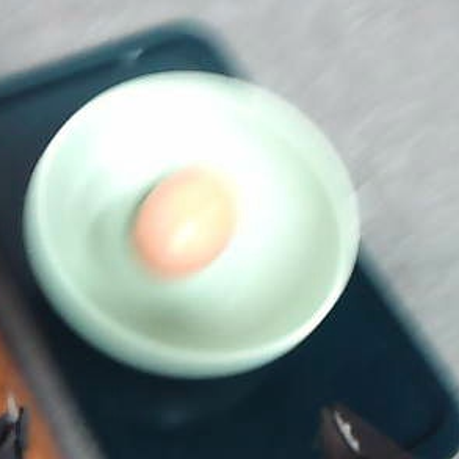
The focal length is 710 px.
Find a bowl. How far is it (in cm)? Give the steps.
Location: (229, 318)
Endpoints: (78, 111), (305, 338)
Size in the image = √((305 − 78)² + (338 − 111)²) = 321 px
Actual size ≈ 13.8 cm
Distance from the camera = focal length × actual size / size in the image = 710 × 13.8 / 321 = 30.5 cm
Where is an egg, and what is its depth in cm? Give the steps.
Location: (187, 216)
Endpoints: (146, 267), (223, 178)
Size in the image = √((223 − 146)² + (267 − 178)²) = 118 px
Actual size ≈ 5.8 cm
Distance from the camera = focal length × actual size / size in the image = 710 × 5.8 / 118 = 34.9 cm
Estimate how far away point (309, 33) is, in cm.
42.5
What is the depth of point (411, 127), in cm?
41.0
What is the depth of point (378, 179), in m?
0.393
